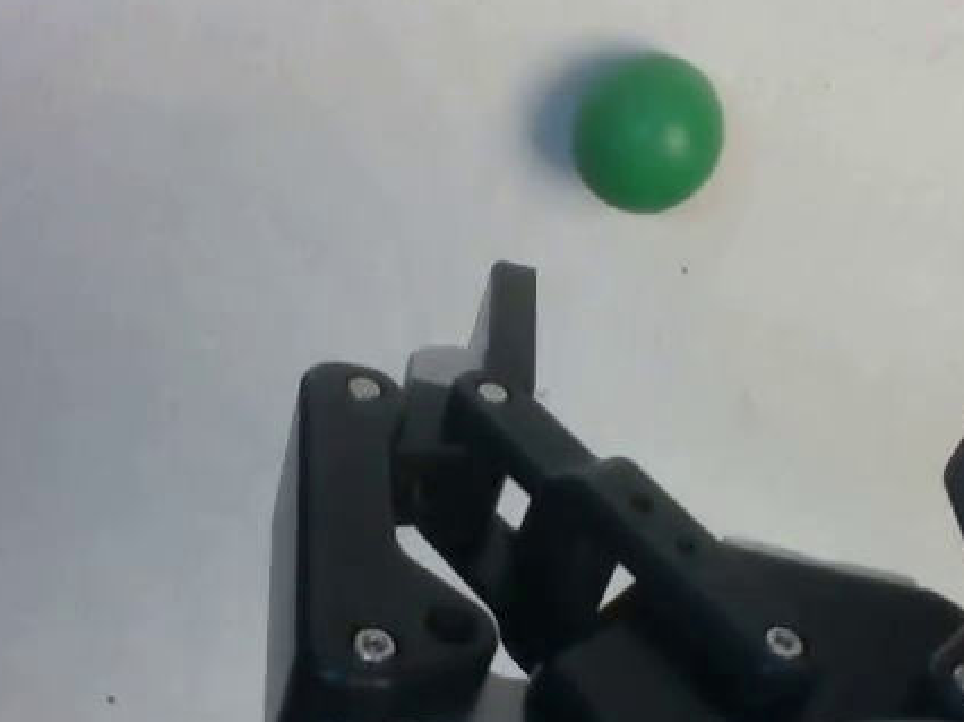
What's the range from the camera to the ball?

Its depth is about 377 mm.

Teleop here, how wide is the ball so I can set the jaws?

About 42 mm across.

